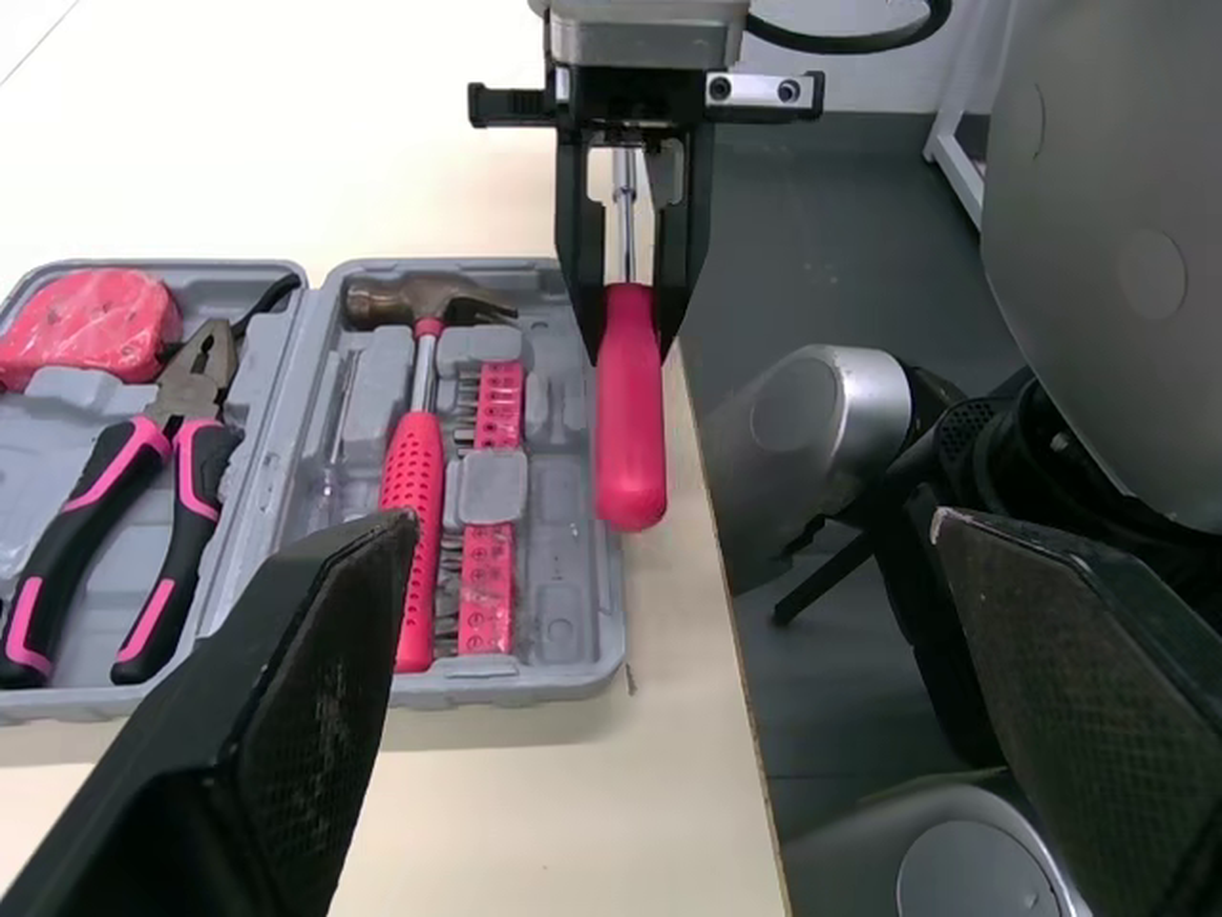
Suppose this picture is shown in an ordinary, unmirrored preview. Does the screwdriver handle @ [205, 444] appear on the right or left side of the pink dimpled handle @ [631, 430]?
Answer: left
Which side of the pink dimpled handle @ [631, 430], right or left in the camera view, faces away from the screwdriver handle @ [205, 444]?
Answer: right
